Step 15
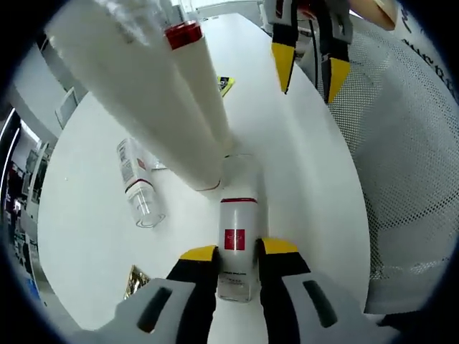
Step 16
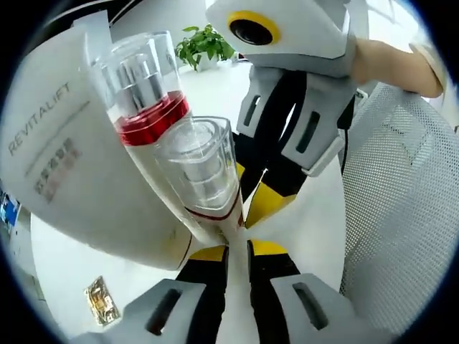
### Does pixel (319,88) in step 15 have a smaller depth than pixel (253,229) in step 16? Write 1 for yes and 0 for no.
0

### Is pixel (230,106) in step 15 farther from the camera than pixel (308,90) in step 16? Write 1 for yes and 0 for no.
1

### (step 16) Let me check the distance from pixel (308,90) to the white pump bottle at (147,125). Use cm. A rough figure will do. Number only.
9

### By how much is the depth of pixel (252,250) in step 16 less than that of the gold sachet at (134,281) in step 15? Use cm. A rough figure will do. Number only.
3

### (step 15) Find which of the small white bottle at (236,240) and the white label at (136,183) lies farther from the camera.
white label

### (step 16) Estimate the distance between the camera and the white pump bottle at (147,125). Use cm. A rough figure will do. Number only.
6

